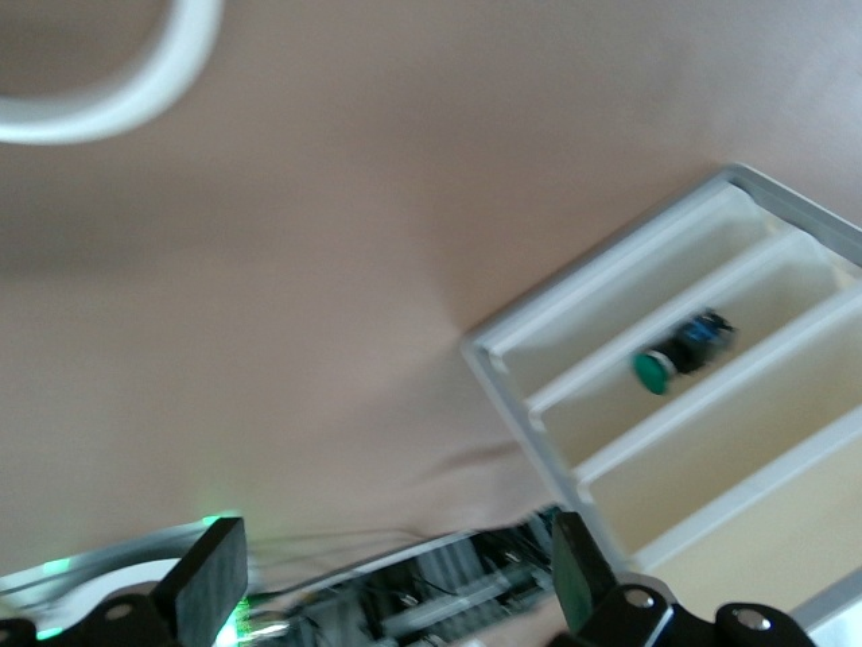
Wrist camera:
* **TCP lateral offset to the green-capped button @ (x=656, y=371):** 18 cm to the right.
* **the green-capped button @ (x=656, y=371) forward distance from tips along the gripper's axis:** 24 cm.
